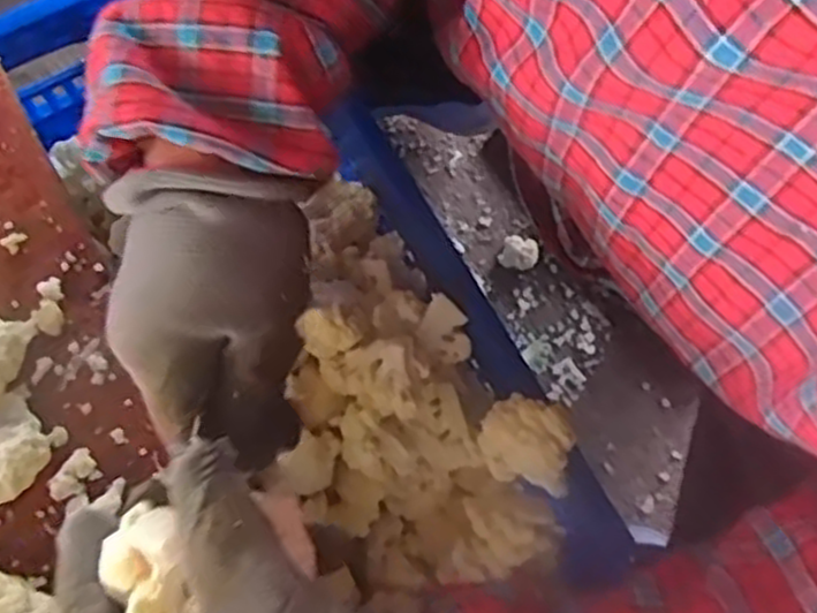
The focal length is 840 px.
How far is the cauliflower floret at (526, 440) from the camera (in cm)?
45.9
